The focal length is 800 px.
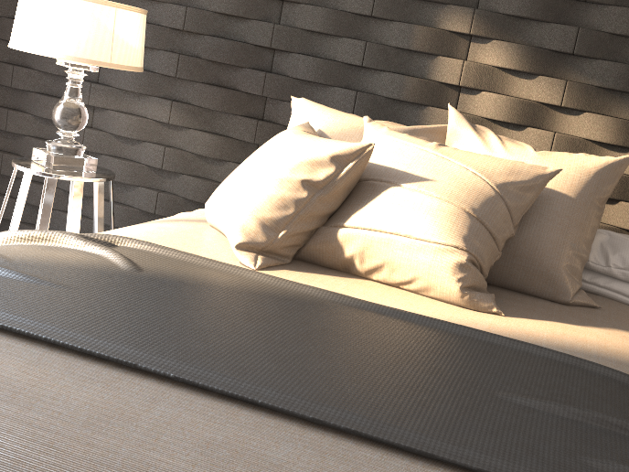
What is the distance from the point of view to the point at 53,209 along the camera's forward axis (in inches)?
149

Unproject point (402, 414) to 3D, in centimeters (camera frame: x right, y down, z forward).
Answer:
(15, 30, 135)

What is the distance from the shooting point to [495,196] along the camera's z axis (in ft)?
7.13

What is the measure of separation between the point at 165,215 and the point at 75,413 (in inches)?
91.1

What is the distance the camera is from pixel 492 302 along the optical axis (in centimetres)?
208

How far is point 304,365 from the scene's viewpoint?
149 cm

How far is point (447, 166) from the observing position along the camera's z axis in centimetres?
221

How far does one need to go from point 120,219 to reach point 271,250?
1650 millimetres

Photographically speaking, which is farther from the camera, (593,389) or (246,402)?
(593,389)

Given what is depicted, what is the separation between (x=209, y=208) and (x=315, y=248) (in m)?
0.38

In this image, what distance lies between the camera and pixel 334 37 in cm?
323

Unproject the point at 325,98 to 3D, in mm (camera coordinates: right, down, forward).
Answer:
(48, -561, 3278)

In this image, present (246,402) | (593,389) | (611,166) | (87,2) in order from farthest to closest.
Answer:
(87,2) > (611,166) > (593,389) > (246,402)

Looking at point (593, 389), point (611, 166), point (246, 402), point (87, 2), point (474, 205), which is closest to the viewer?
point (246, 402)

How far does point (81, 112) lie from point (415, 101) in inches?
49.3

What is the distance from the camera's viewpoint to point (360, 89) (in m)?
3.24

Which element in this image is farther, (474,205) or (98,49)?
(98,49)

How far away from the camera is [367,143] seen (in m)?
2.15

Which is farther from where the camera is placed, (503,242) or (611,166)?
(611,166)

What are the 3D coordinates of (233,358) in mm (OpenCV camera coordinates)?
(-143, 218, 1474)

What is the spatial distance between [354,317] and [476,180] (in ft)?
2.05

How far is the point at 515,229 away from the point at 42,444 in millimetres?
1438

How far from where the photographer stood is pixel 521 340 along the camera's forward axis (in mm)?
1893
